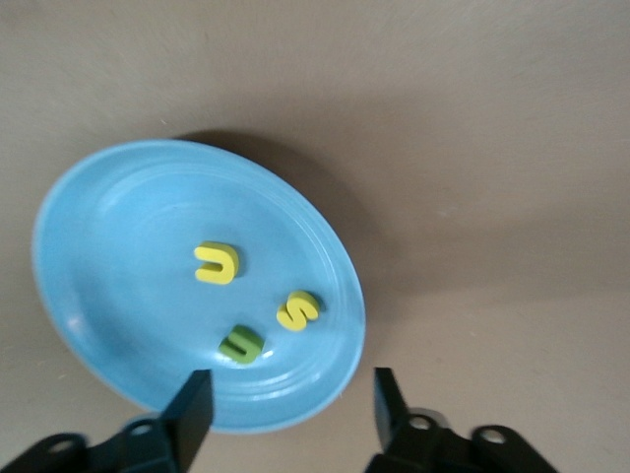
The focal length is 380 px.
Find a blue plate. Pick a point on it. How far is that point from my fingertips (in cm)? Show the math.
Where the fingertips would meet: at (294, 385), depth ≈ 16.4 cm
Blue plate: at (118, 216), depth ≈ 22.1 cm
Ahead = object depth - fingertip depth = 22.1 - 16.4 = 5.7 cm
Right of the fingertips ≈ -10.6 cm
Down from the fingertips ≈ -7.7 cm
Distance = √(ahead² + right² + down²) = √(5.7² + (-10.6)² + (-7.7)²) = 14.3 cm
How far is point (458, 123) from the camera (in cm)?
18.2
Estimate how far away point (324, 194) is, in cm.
20.7
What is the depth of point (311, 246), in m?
0.208
